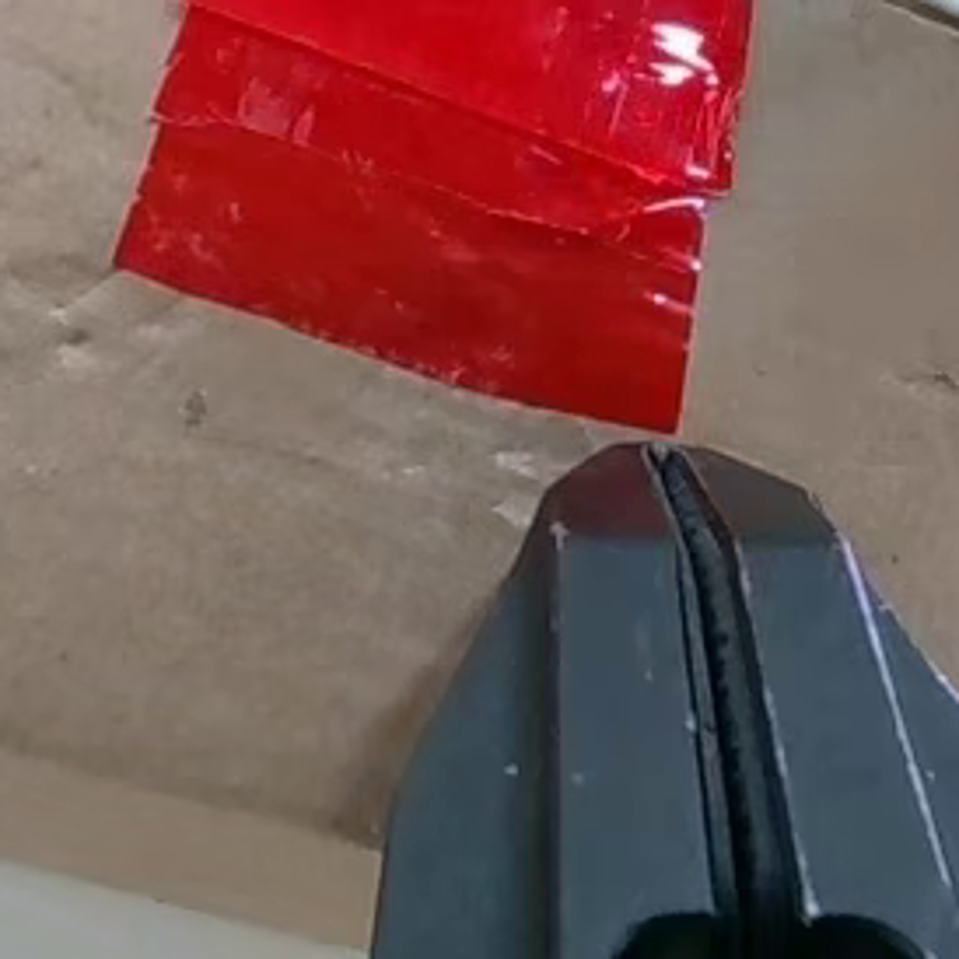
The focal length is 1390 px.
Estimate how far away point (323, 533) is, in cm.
10.0
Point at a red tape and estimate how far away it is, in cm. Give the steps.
Pixel: (449, 96)
Endpoints: (186, 9), (724, 188)
Apparent span = √((724 - 186)² + (188 - 9)²) = 567 px
Real span ≈ 4.9 cm
Depth = focal length × real span / apparent span = 1390 × 4.9 / 567 = 12.0 cm
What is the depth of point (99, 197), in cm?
10.6
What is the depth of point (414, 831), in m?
0.064
